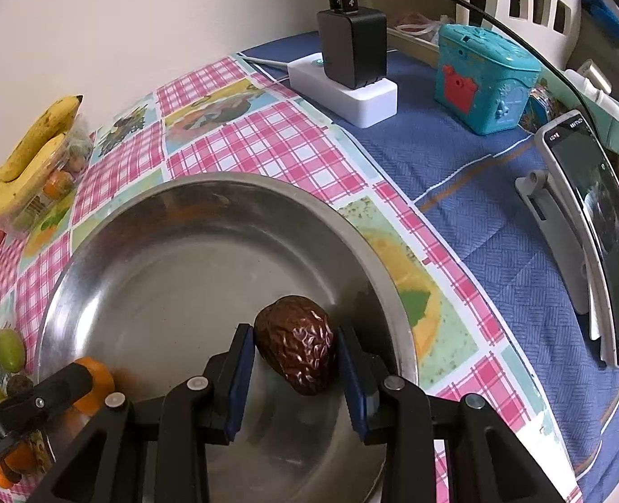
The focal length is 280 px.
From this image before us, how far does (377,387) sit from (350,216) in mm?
112

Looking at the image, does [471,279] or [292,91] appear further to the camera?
[292,91]

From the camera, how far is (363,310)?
0.117 meters

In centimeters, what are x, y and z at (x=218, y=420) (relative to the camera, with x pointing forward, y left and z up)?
(6.4, 2.5, -4.7)

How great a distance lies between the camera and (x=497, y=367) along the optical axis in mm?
112

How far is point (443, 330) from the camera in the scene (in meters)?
0.128

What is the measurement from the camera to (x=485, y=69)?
0.480 ft

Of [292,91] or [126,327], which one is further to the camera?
[292,91]

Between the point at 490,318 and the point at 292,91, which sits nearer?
the point at 490,318

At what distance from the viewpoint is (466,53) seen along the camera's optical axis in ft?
0.495

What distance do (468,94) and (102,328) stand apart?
1.119 feet

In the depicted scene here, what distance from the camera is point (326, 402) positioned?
0.388 ft

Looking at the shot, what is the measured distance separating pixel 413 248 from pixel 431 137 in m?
0.105

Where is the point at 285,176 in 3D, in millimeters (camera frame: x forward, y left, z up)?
(187, 16, 52)

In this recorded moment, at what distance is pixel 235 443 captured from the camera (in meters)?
0.113

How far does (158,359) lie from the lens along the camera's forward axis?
0.455 feet

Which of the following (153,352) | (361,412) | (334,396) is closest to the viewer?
(361,412)

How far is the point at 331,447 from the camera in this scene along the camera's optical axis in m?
0.105

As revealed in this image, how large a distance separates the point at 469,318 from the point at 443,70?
0.213 metres

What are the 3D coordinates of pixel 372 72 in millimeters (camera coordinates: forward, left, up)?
(188, -54, 147)

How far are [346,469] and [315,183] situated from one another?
6.58 inches

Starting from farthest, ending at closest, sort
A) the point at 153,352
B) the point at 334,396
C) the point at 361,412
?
the point at 153,352 > the point at 334,396 > the point at 361,412

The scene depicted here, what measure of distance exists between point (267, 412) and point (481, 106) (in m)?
0.267
